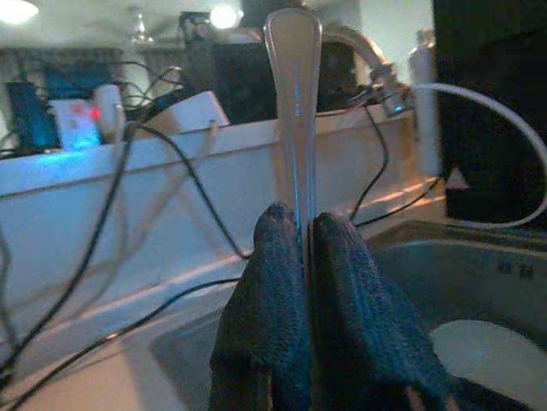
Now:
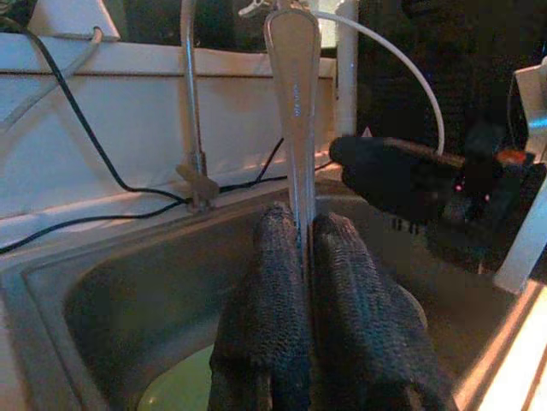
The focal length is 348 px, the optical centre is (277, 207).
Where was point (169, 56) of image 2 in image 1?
[266, 130]
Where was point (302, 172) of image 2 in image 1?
moved
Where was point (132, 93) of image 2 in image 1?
[236, 167]
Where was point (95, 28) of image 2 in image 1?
[211, 121]
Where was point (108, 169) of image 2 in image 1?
[220, 236]
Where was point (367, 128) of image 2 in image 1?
[455, 169]
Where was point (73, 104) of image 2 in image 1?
[196, 187]
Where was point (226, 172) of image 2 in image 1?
hidden
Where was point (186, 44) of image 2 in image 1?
hidden
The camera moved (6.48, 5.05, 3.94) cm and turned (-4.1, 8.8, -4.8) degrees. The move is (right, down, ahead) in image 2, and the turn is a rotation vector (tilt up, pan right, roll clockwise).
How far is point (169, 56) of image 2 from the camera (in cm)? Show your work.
Match in image 1: (266, 130)
Lens distortion: small
With the camera's turn undone = (266, 130) rotated by (4.1, -8.8, 4.8) degrees = (219, 99)
Parallax in x = 219 - 169 = 50 px
Pixels from centre = 219 - 277 = -58 px
Depth = (focal length * move right - pixels from centre * move ahead) / parallax = (348 * 6.48 - (-58) * 3.94) / 50 = (2255.04 - (-228.52)) / 50 = 2483.56 / 50 = 49.7 cm
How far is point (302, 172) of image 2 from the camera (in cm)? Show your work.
Match in image 1: it moved, so can't triangulate
Depth ~ 10.0 cm
